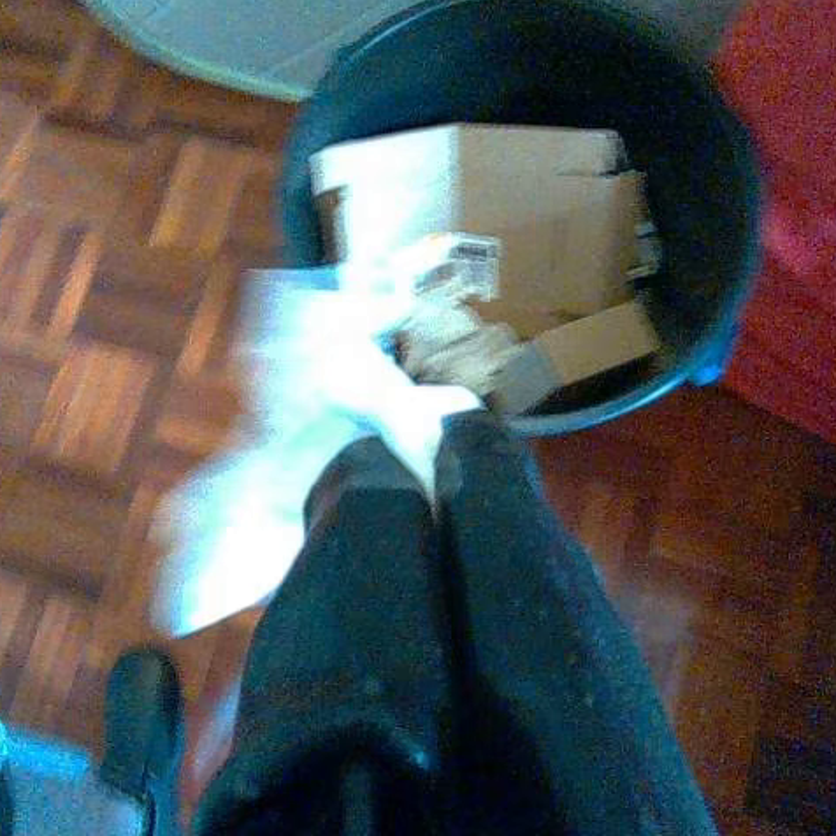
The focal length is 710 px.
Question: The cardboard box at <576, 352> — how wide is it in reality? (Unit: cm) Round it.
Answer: Approx. 4 cm

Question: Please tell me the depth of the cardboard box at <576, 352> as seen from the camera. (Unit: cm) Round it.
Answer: Approx. 49 cm

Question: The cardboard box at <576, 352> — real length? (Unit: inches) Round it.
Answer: Approx. 5 in

